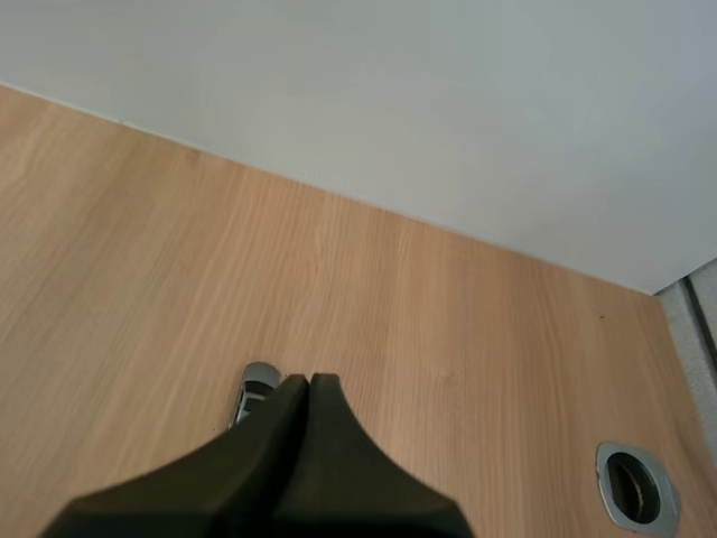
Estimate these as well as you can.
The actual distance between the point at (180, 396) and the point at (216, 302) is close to 7.7 centimetres.
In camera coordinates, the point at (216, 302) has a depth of 34.4 centimetres.
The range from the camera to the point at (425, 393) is 35.9 centimetres.
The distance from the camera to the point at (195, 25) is 31.9 centimetres.
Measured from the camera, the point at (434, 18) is 29.2 centimetres away.
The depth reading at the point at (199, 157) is 41.3 centimetres.
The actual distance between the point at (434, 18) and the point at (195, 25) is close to 17.5 centimetres.
